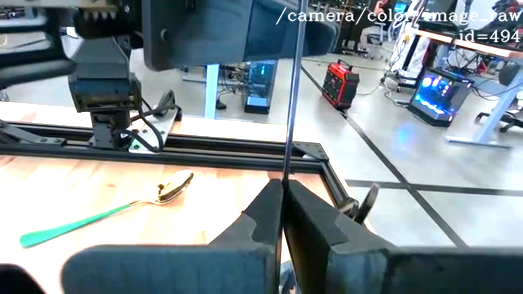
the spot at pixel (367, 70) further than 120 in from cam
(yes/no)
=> Yes.
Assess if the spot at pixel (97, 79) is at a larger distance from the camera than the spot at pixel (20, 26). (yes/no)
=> Yes.
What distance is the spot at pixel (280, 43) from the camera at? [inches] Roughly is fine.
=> Roughly 4 in.
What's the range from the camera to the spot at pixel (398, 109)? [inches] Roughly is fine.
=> Roughly 128 in.
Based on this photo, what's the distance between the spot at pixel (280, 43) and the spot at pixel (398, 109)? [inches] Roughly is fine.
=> Roughly 142 in.
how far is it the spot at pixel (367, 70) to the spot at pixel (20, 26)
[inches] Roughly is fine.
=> Roughly 199 in.
